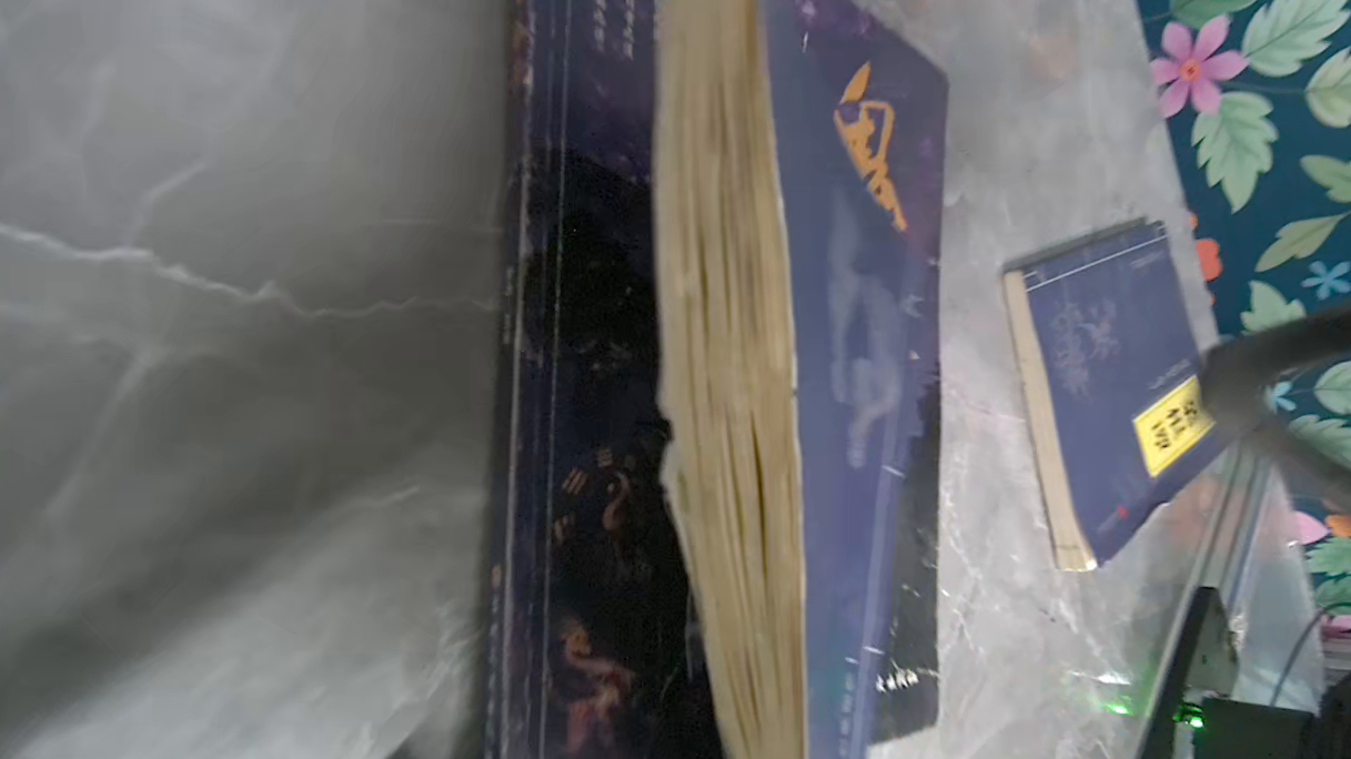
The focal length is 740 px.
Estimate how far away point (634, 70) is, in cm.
17.4
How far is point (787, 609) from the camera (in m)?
0.096
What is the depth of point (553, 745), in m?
0.156
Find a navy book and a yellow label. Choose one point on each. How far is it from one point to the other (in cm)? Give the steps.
Navy book: pixel (1105, 342), depth ≈ 37.0 cm
Yellow label: pixel (1171, 425), depth ≈ 40.8 cm
Difference in the image plane ≈ 6.5 cm
Depth difference = 40.8 − 37.0 = 3.8 cm
Total distance = √(difference in the image plane² + depth difference²) = √(6.5² + 3.8²) = 7.5 cm
